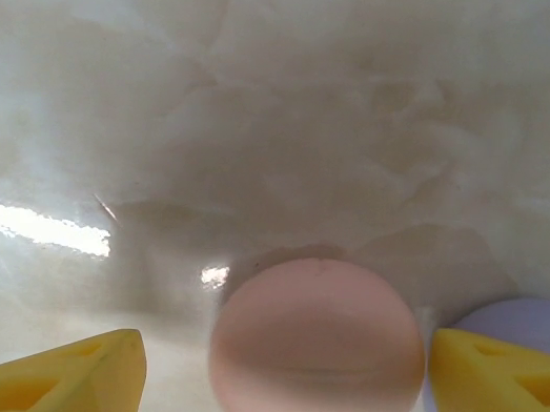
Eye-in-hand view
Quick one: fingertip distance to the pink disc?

about 0.3 in

